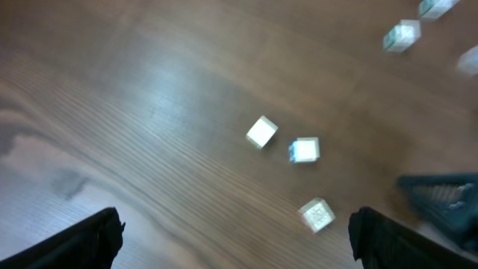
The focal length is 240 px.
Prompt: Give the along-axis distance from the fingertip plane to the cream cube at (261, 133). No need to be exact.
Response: About 9 in.

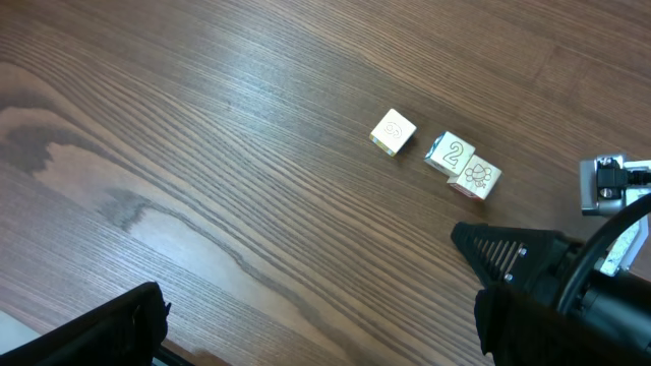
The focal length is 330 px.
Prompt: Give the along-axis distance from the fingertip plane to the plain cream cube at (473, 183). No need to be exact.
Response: About 7 in.

